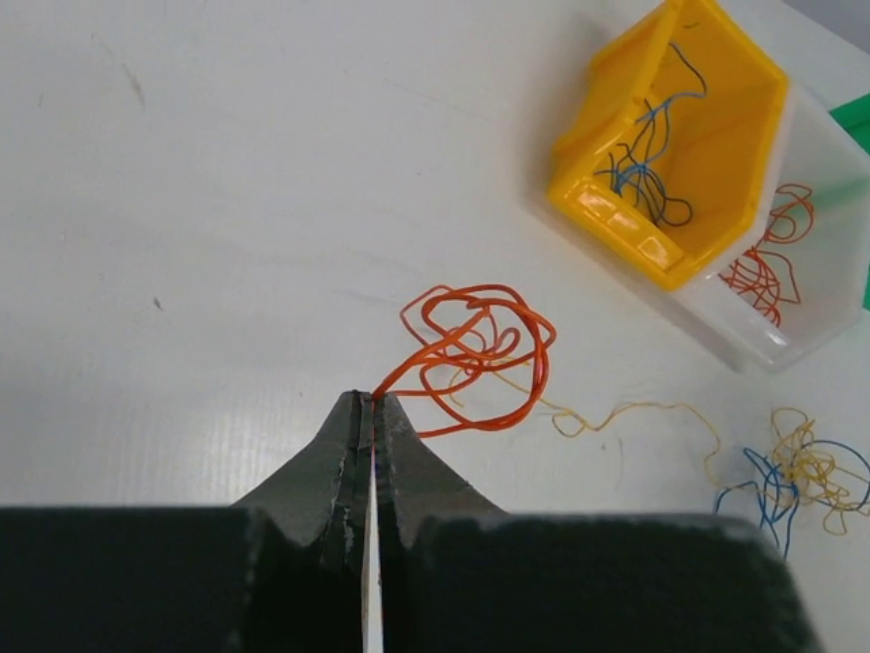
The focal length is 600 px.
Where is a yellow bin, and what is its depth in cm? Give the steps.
Location: (722, 125)
Edge pixels: (592, 59), (758, 231)
Apparent size = sqrt((758 - 592)^2 + (231 - 59)^2) = 239 px
True size: about 17.8 cm
Distance from the camera = focal length * true size / apparent size = 600 * 17.8 / 239 = 44.7 cm
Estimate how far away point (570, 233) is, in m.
0.42
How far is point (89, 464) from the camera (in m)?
0.28
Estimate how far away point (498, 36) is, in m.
0.43
